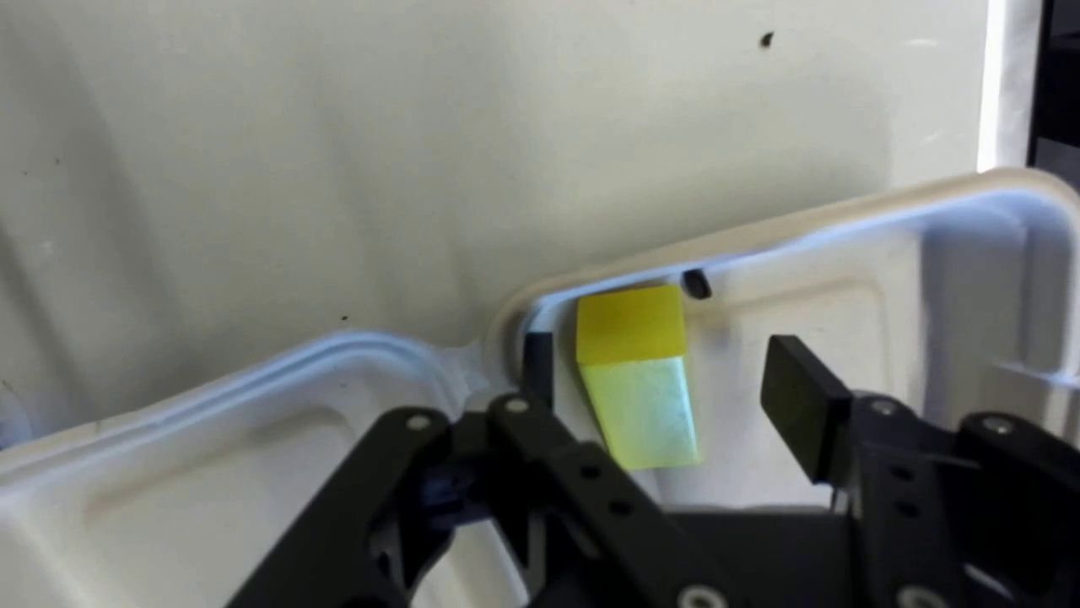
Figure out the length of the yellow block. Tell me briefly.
Roughly 5.4cm.

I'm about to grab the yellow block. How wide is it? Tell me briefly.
Around 2.8cm across.

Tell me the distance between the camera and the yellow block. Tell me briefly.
17.5cm.

